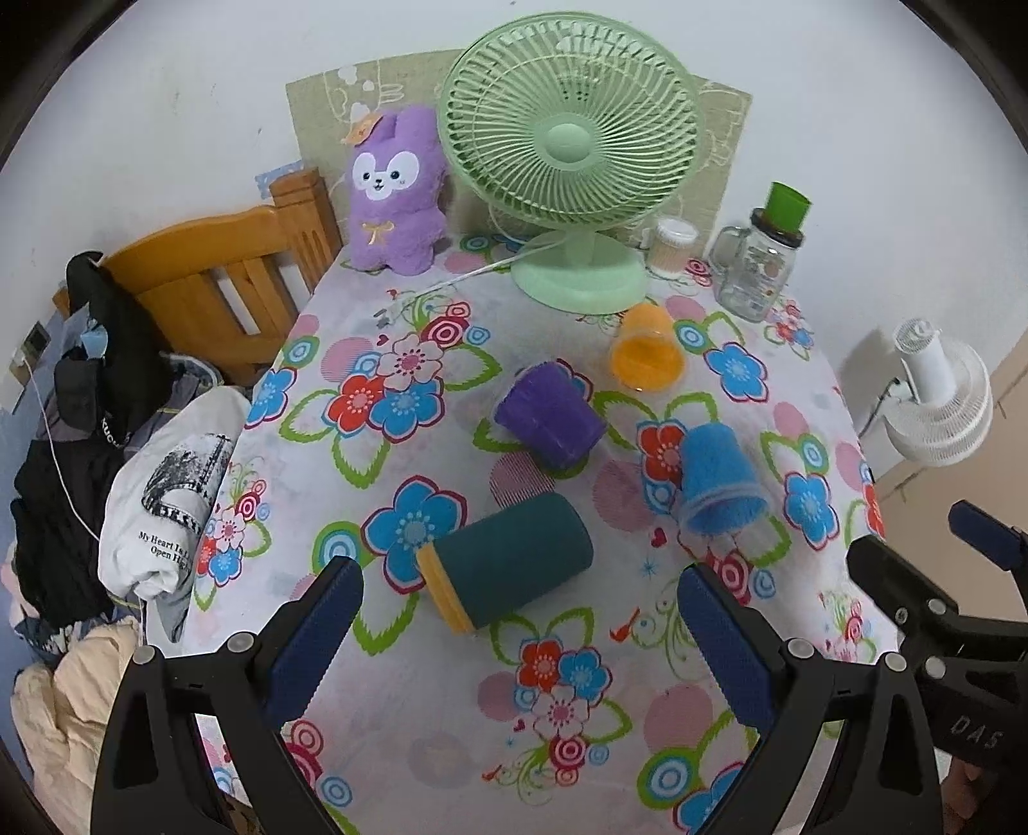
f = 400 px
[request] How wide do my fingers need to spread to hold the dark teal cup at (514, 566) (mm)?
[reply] 65 millimeters
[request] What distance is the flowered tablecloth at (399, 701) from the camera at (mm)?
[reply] 237 millimeters
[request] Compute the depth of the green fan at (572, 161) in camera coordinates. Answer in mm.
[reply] 245 millimeters
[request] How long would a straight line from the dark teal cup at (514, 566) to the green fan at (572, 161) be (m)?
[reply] 0.30 meters
